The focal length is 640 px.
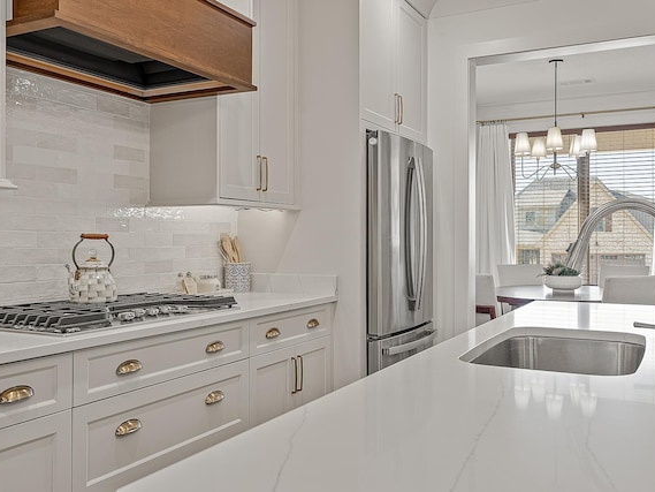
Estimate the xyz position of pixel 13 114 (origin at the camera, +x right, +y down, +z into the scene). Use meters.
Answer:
(-1.17, -0.49, 2.36)

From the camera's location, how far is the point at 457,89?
13.5ft

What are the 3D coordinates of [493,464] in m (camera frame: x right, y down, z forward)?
(0.20, 0.27, 0.78)

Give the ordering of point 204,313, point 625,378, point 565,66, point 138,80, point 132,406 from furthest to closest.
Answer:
point 565,66
point 138,80
point 204,313
point 132,406
point 625,378

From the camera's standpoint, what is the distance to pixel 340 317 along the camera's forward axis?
339cm

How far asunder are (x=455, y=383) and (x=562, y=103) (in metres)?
6.86

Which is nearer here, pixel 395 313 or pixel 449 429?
pixel 449 429

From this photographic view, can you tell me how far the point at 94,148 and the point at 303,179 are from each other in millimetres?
1168

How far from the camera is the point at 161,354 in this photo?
215 cm

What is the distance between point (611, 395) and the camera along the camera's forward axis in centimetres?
113

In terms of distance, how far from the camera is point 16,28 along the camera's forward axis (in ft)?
6.61

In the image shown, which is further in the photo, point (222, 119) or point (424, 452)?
point (222, 119)

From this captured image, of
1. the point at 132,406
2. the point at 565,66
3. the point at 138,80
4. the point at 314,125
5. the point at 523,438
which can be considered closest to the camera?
the point at 523,438

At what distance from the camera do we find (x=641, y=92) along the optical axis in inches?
275

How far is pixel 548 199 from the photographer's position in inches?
303

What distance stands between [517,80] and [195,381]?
550 cm

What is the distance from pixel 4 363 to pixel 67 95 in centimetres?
137

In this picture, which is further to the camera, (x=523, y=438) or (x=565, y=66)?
(x=565, y=66)

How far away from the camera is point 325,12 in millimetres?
3465

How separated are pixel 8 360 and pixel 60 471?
0.38m

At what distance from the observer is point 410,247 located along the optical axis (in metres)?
3.63

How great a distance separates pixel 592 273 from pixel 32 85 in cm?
653

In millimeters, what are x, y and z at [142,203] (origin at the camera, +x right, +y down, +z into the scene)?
(-875, -201, 2999)
